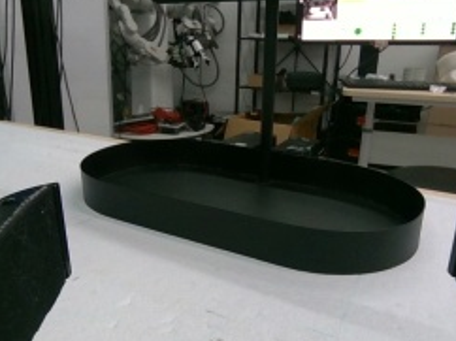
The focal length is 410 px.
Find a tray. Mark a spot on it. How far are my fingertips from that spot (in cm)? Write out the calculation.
Where the fingertips would meet: pixel (247, 206), depth: about 11.2 cm
Tray: pixel (342, 240), depth: about 24.6 cm
Ahead = object depth - fingertip depth = 24.6 - 11.2 = 13.4 cm
Right of the fingertips: about 6.8 cm
Down from the fingertips: about 2.8 cm
Straight-line distance = sqrt(ahead^2 + right^2 + down^2) = sqrt(13.4^2 + 6.8^2 + 2.8^2) = 15.3 cm
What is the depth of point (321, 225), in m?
0.322
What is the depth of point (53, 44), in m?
1.394
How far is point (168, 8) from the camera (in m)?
3.203
